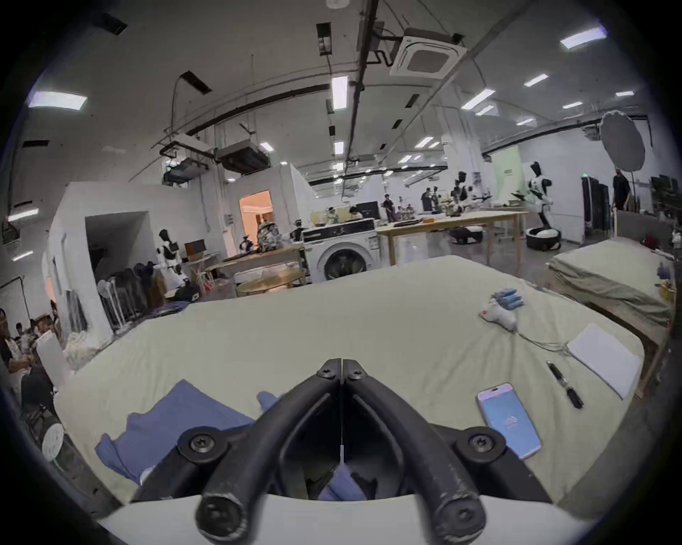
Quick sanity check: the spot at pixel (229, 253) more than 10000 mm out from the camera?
Nope.

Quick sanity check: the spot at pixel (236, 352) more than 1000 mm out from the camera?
Nope.

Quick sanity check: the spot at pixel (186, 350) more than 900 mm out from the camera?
Nope.

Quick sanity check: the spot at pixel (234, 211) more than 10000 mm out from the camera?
Nope.

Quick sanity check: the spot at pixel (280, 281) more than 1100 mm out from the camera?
Yep.

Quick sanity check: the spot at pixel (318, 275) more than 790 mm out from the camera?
Yep.

